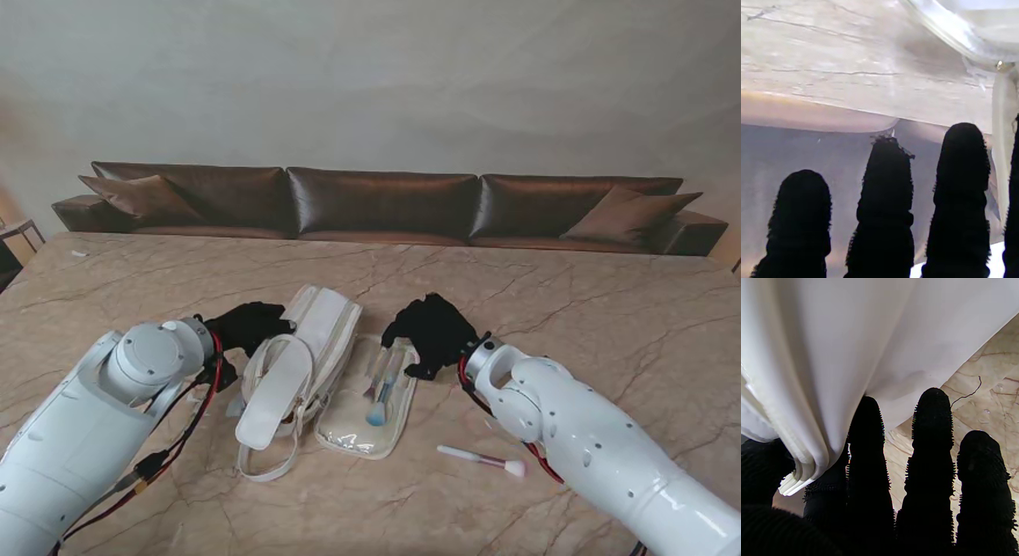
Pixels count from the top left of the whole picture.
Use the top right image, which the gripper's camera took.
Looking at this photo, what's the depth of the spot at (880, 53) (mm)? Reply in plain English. From the lens, the spot at (880, 53) is about 259 millimetres away.
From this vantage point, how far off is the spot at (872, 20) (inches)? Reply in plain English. The spot at (872, 20) lies at roughly 8.1 inches from the camera.
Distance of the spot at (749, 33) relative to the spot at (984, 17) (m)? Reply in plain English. The spot at (984, 17) and the spot at (749, 33) are 0.153 metres apart.
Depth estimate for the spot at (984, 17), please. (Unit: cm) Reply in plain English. The distance between the lens and the spot at (984, 17) is 15.5 centimetres.
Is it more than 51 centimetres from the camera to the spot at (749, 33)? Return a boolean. false
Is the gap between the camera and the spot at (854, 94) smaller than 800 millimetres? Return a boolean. true
